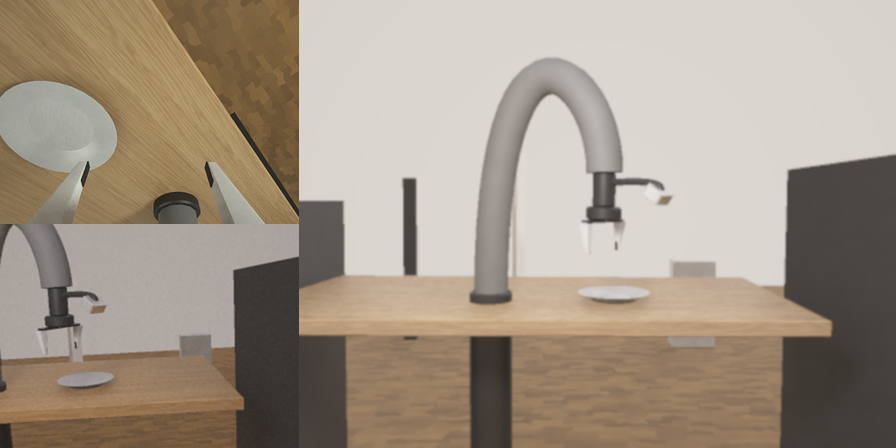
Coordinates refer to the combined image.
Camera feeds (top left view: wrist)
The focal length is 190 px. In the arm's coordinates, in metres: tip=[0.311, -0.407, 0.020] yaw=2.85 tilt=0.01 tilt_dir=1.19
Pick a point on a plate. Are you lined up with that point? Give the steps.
Plate: pixel (56, 126)
Where the gripper would land: (148, 90)
Gap right in the picture ≈ -0.127 m
Gap up in the picture ≈ -0.055 m
Picture right, in the arm's axes = (cos(yaw), sin(yaw)) = (cos(2.85), sin(2.85)) = (-0.958, 0.287)
Picture up, in the arm's axes = (-sin(yaw), cos(yaw)) = (-0.287, -0.958)
Move = gap right * picture right + gap up * picture up = -0.127 * (-0.958, 0.287) + (-0.055) * (-0.287, -0.958) = (0.137, 0.016) m
Goal = tip + move = (0.311, -0.407) + (0.137, 0.016) = (0.448, -0.391) m
Distance to move = sqrt(0.137^2 + 0.016^2) = 0.138 m
Lined up (within 0.02 m)? 0.138 >= 0.02, so no
